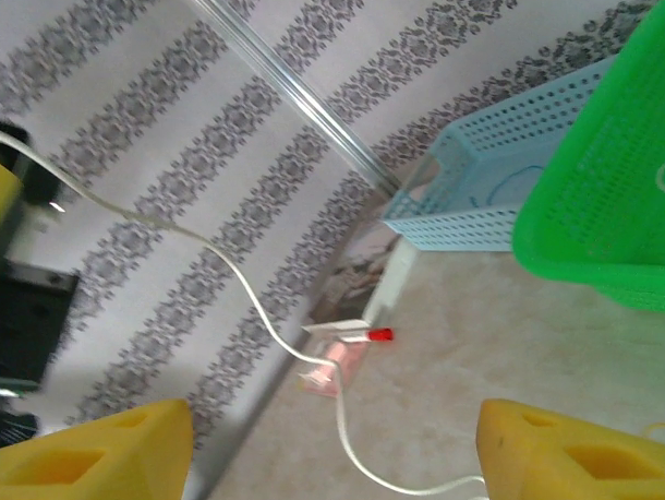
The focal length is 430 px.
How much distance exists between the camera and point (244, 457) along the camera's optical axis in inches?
25.82

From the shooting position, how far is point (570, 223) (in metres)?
0.363

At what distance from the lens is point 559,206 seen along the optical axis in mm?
364

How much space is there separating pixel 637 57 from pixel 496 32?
21.4 centimetres

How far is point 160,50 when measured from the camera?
756 millimetres

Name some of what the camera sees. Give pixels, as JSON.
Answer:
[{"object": "white cord", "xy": [261, 308]}]

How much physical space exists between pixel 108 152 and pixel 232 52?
11.93 inches

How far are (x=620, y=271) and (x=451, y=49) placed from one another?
48.2 centimetres

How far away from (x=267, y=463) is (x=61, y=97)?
0.641 metres

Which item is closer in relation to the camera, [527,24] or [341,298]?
[527,24]

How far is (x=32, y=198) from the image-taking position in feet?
0.689

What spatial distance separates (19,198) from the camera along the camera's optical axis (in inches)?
5.98

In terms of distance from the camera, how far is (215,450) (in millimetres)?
728

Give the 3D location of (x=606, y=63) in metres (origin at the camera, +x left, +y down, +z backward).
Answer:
(-0.291, -0.197, -0.454)

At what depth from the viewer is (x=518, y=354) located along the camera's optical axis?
39.5cm

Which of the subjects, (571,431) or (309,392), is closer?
(571,431)

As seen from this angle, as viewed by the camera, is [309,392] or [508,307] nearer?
[508,307]

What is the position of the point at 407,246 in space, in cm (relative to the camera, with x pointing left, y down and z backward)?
(-11.3, -0.6, -65.0)
